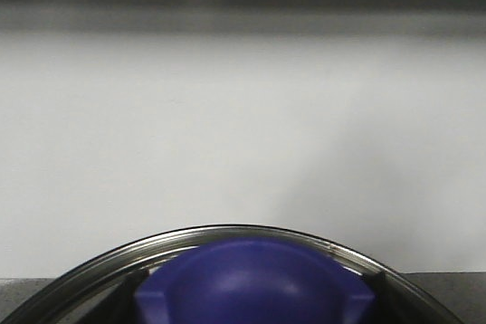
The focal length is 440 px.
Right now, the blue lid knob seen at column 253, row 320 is 0.8 cm from the gripper tips.
